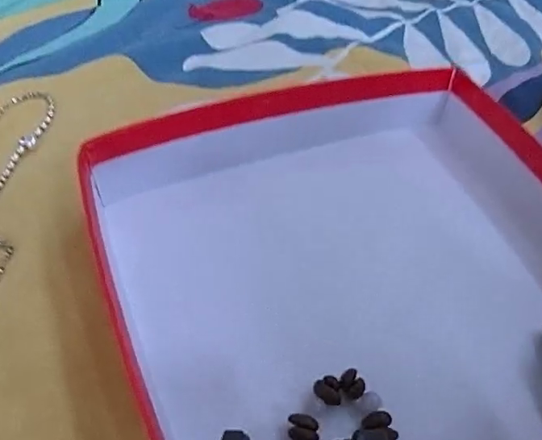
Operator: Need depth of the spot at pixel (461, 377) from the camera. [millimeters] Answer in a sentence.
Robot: The camera is separated from the spot at pixel (461, 377) by 176 mm.
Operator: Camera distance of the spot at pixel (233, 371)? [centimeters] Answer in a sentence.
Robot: From where the picture was taken, the spot at pixel (233, 371) is about 17.6 cm away.
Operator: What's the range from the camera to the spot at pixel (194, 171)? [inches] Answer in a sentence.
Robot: The distance from the camera to the spot at pixel (194, 171) is 9.5 in.
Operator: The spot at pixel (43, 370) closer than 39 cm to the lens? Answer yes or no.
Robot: yes
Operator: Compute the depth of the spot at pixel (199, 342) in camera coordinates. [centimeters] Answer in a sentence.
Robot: From where the picture was taken, the spot at pixel (199, 342) is about 18.4 cm away.
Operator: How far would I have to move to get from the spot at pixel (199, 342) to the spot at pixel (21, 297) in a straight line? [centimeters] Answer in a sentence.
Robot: Between the spot at pixel (199, 342) and the spot at pixel (21, 297), the distance is 8.7 cm.
